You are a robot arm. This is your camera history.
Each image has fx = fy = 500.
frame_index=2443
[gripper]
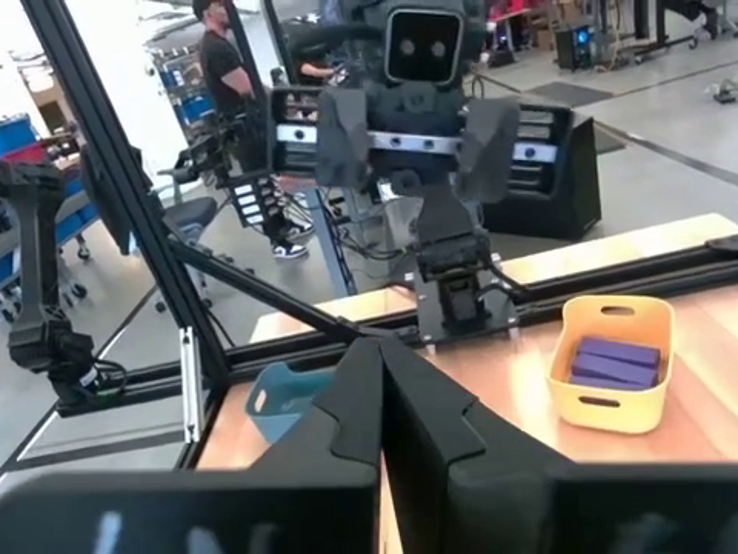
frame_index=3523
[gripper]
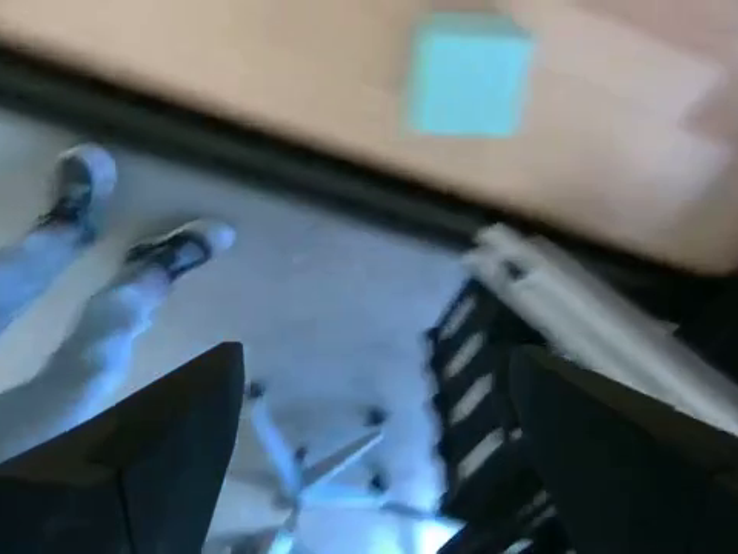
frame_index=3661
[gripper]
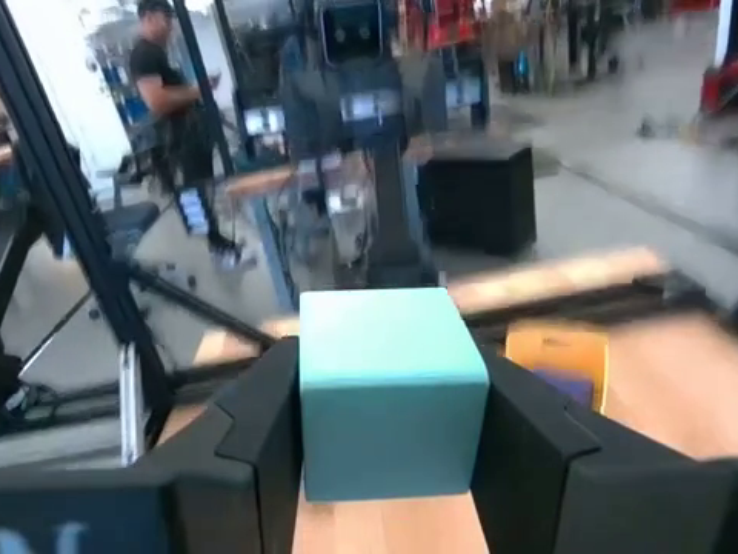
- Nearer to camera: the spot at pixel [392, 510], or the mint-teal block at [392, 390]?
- The mint-teal block at [392, 390]
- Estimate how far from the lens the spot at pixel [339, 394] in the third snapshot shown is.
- 81 millimeters
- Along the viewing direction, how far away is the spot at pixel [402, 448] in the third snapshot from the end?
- 81 millimeters
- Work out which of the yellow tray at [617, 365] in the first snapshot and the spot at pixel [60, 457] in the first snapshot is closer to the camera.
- The yellow tray at [617, 365] in the first snapshot
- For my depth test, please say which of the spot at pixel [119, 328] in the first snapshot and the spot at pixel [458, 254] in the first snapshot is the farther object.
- The spot at pixel [119, 328] in the first snapshot
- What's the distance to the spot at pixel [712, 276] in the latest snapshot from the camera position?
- 2199 millimeters
